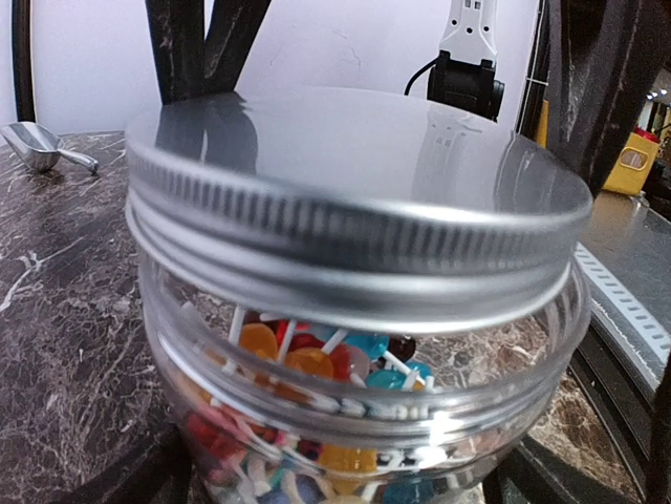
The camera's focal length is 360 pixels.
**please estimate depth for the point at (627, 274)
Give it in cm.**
25.5 centimetres

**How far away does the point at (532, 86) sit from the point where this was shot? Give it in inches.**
22.4 inches

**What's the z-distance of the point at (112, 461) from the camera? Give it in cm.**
10.1 centimetres

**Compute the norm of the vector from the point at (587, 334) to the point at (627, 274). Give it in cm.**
13.6 centimetres

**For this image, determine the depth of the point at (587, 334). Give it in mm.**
187 millimetres

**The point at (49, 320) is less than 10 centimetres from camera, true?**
no

